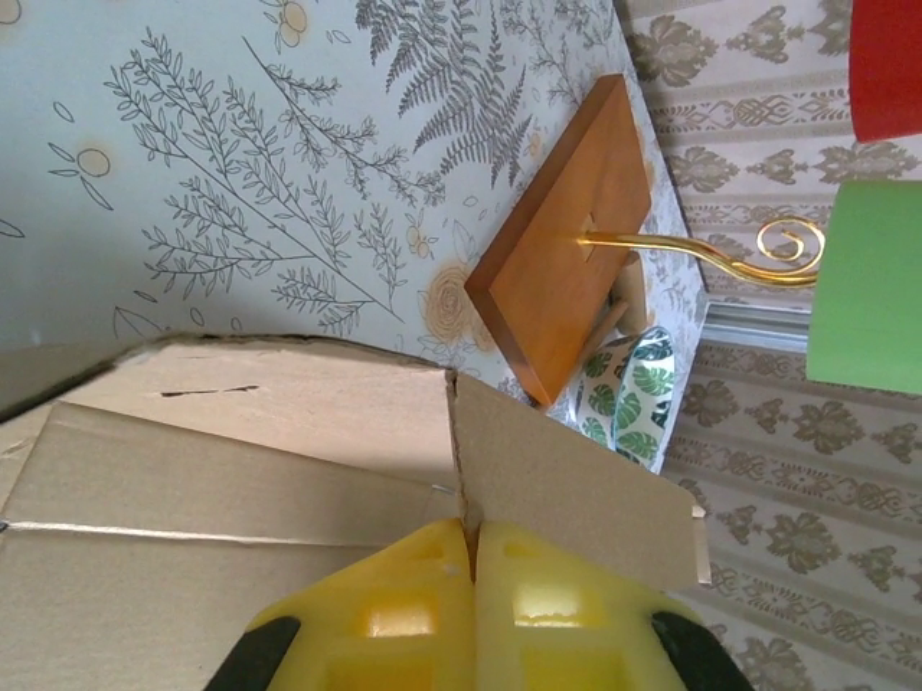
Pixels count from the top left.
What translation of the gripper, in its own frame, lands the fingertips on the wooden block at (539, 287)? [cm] Right 4.3 cm, down 4.8 cm, forward 26.2 cm.
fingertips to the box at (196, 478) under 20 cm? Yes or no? Yes.
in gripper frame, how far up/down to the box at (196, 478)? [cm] Down 5.9 cm.
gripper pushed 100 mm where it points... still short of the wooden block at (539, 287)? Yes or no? Yes.
